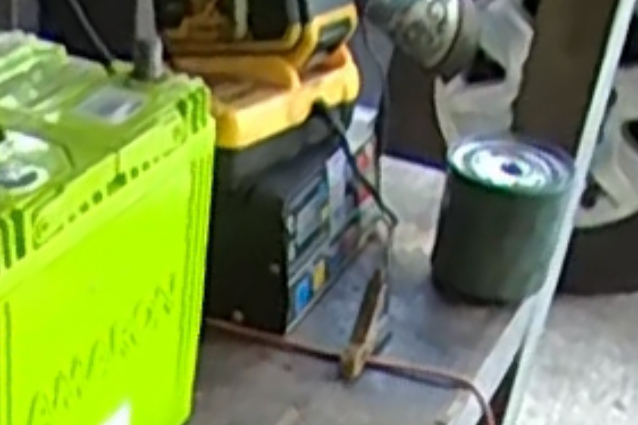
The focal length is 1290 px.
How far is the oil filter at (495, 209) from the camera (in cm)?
86.7
